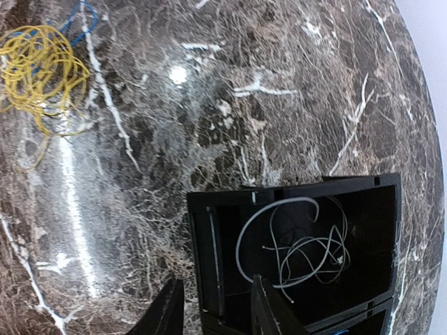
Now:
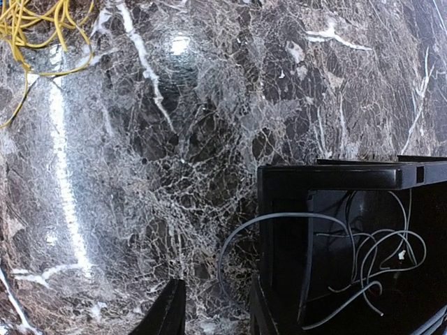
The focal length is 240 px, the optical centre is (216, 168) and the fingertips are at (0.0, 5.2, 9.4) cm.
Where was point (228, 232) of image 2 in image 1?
[177, 235]
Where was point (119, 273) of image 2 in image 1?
[108, 262]
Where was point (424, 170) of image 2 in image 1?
[286, 192]
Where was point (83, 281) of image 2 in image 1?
[84, 269]
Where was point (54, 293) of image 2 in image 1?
[64, 278]
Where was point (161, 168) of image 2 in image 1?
[132, 194]
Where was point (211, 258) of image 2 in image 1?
[167, 254]
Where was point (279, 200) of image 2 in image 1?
[197, 214]
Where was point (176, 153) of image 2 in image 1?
[141, 185]
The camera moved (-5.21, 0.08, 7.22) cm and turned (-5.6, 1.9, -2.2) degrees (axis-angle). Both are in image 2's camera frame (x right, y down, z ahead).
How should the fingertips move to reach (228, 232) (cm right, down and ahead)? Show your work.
Match in image 1: (177, 235)
Lens distortion: small
Corrected for the turn = (177, 235) rotated by (5.6, -1.9, 2.2) degrees = (168, 209)
Parallax in x = 168 - 228 = -60 px
Pixels from centre = 168 - 216 = -48 px
Depth = (focal length * move right - pixels from centre * move ahead) / parallax = (240 * (-5.21) - (-48) * 7.22) / (-60) = (-1250.4 - (-346.56)) / (-60) = -903.84 / (-60) = 15.1 cm
Right of the camera = (x - centre x) * depth / focal length = (228 - 216) * 15.1 / 240 = 0.8 cm
Down from the camera = (y - centre y) * depth / focal length = (232 - 168) * 15.1 / 240 = 4.0 cm
From the fingertips = (right, down, depth) - fingertips = (0.8, 4.0, 15.1) - (0.0, 5.2, 9.4) = (0.8, -1.2, 5.7) cm
Between the fingers? no
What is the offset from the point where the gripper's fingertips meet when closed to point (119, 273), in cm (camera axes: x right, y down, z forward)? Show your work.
Match in image 1: (108, 262)
Lens distortion: too large to triangulate
Depth by eye ~ 13.1 cm
Right of the camera ~ -6.1 cm
Down from the camera ~ 6.6 cm
From the fingertips = (right, down, depth) - fingertips = (-6.1, 6.6, 13.1) - (0.0, 5.2, 9.4) = (-6.1, 1.4, 3.7) cm
Between the fingers? no
